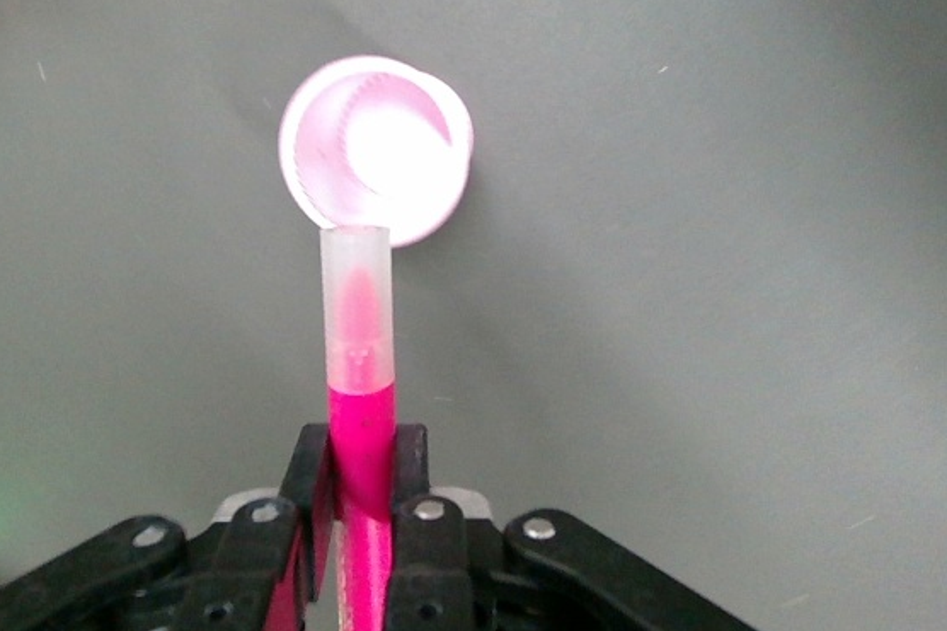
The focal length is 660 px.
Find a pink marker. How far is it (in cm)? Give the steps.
Pixel: (355, 251)
Edge pixels: (331, 437), (394, 434)
Size in the image = √((394 - 331)² + (437 - 434)²) = 63 px
True size ≈ 1.4 cm
Depth = focal length × true size / size in the image = 660 × 1.4 / 63 = 14.7 cm
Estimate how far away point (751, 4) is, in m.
0.360
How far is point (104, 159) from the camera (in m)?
0.444
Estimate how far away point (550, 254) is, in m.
0.412
